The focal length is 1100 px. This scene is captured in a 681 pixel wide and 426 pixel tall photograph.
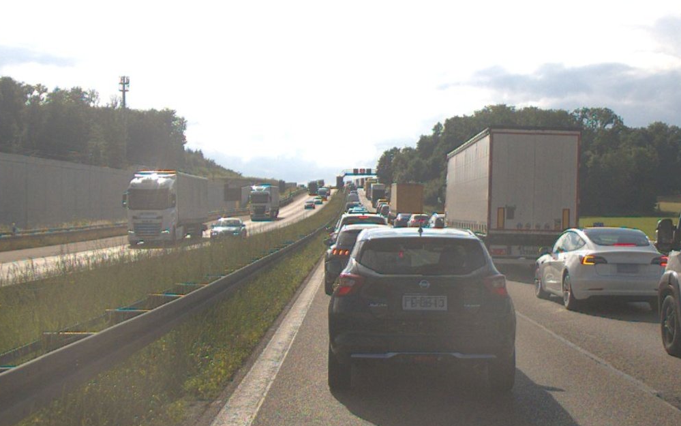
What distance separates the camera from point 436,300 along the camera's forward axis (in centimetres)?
976

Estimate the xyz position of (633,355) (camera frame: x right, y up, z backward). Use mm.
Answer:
(3473, -1605, -12895)

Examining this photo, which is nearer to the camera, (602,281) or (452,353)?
(452,353)

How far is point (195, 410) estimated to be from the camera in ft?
29.6

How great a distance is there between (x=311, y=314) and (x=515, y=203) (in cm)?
1366

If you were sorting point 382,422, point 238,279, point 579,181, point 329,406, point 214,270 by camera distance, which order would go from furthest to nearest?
point 579,181 → point 238,279 → point 214,270 → point 329,406 → point 382,422

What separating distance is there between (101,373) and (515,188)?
77.7 ft

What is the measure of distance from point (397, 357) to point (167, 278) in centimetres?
585

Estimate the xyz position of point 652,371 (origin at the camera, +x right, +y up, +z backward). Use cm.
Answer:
(328, -160, -1147)

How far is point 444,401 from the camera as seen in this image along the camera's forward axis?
31.3 ft

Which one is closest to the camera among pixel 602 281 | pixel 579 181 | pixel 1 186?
pixel 602 281

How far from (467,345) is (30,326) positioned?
3659mm

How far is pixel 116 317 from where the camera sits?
9.90 m

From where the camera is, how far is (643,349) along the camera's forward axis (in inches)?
531

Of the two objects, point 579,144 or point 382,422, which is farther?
point 579,144

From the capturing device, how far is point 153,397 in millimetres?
8796

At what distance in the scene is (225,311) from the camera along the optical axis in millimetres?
13172

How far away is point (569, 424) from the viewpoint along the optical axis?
8370mm

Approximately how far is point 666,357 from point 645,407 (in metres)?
3.74

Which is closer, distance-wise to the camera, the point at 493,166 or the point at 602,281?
the point at 602,281

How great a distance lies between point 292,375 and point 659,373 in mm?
3795

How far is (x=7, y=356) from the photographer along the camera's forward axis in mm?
7327

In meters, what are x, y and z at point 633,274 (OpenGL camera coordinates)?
(5.08, -1.01, -18.90)
